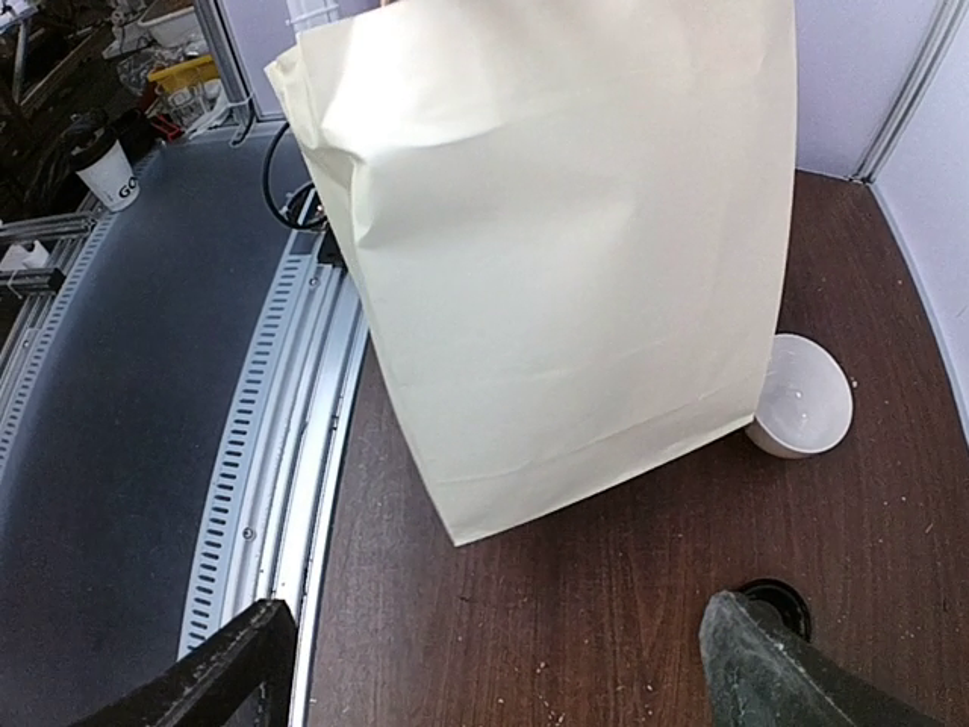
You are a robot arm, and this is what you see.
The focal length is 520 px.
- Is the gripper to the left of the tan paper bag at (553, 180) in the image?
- Yes.
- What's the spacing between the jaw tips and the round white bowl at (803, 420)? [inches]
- Approx. 17.5 in.
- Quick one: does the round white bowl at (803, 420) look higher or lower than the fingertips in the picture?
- Higher.
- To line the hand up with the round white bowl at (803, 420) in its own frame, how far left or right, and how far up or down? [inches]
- Right 11.5 in, then down 5.4 in.
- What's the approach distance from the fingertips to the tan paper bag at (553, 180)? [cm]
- Approx. 12.6 cm.
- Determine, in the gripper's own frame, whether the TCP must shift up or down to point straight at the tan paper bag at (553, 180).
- Up.
